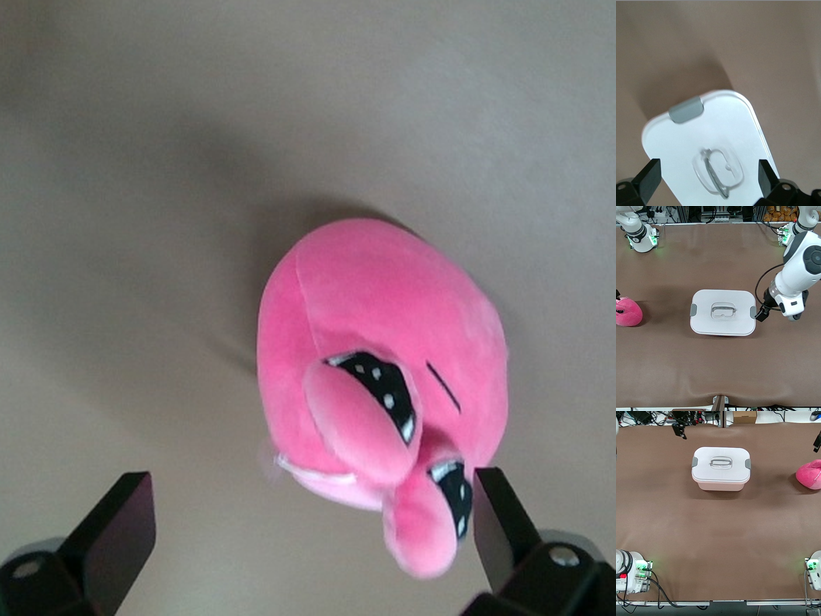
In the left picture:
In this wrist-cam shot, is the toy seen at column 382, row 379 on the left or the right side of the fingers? right
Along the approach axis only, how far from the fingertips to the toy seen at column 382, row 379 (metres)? 0.085
